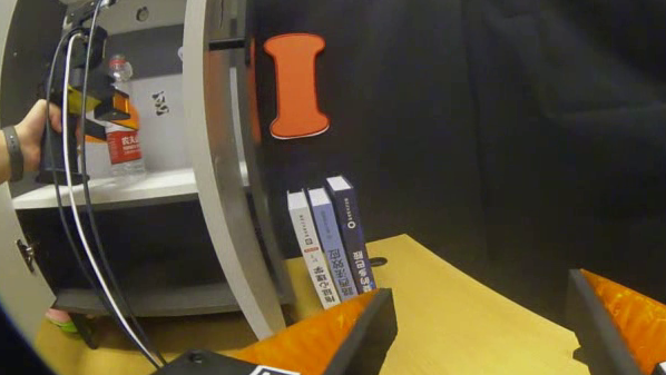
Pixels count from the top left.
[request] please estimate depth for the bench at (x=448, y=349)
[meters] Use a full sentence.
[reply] Relative to the camera, the bench at (x=448, y=349) sits at a depth of 0.552 m.
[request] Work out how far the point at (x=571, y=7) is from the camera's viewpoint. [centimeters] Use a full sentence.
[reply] The point at (x=571, y=7) is at a depth of 64.2 cm.
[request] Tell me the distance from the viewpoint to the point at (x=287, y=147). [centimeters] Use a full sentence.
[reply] The distance between the lens and the point at (x=287, y=147) is 97.9 cm.
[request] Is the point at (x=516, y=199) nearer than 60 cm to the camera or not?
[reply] No
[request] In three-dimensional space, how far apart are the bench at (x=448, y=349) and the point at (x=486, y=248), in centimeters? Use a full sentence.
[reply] The distance separating the bench at (x=448, y=349) and the point at (x=486, y=248) is roughly 73.1 cm.
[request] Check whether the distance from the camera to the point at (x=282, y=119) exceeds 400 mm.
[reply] Yes
